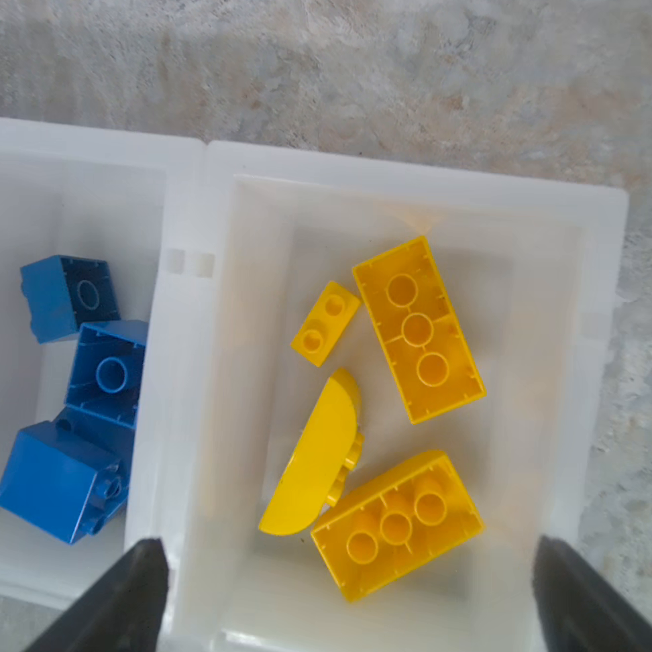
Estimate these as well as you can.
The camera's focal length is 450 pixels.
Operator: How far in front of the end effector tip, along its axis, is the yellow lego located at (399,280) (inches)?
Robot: Still 4.2 in.
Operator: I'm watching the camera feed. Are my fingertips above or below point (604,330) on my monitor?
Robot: In the camera image, the fingertips are below point (604,330).
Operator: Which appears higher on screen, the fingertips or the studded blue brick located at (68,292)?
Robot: In the photo, the studded blue brick located at (68,292) appears higher than the fingertips.
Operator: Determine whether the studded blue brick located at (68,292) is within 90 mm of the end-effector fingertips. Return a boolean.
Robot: False
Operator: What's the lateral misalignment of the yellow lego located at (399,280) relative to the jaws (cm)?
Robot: 1.4 cm right to line up with the yellow lego located at (399,280).
